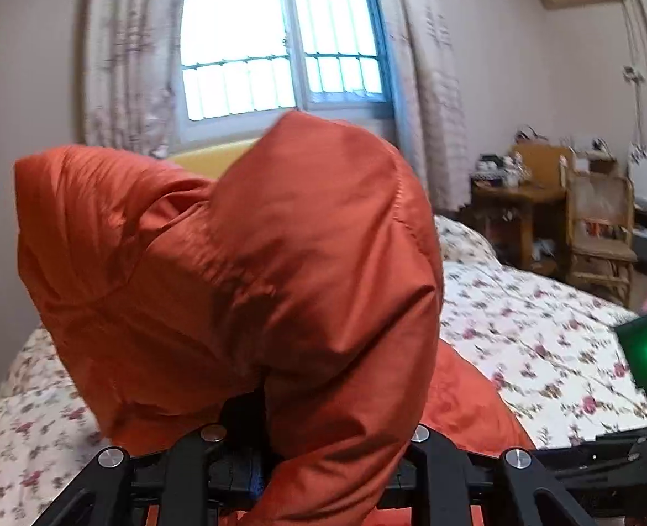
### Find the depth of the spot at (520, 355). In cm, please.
It's 36.7 cm away.

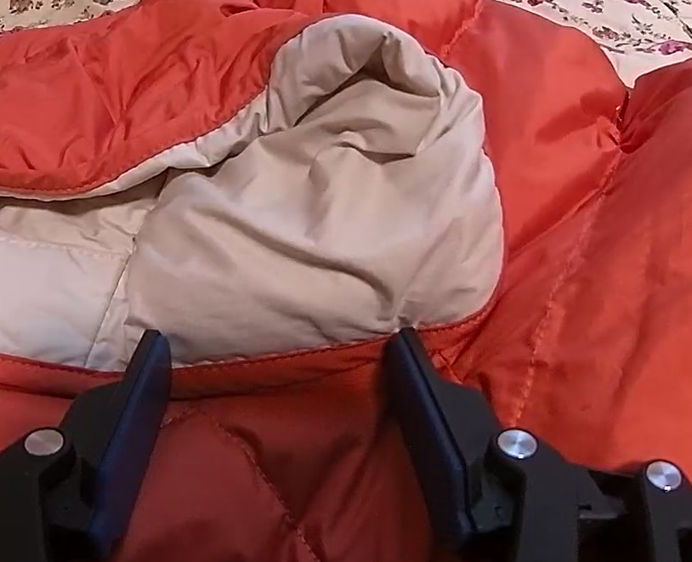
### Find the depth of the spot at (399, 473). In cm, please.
It's 9.7 cm away.

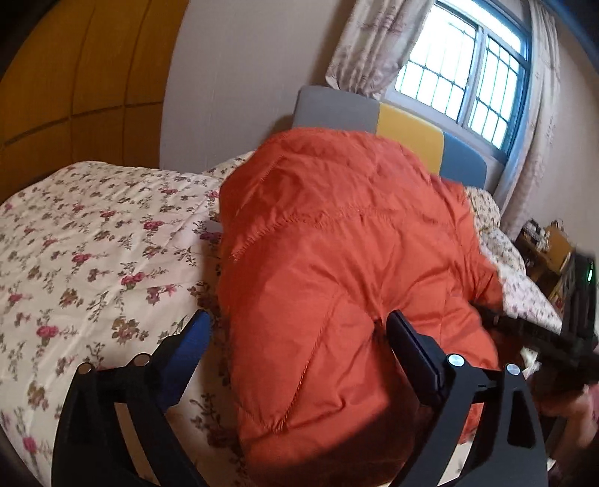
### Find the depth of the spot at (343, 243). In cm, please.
It's 12.5 cm away.

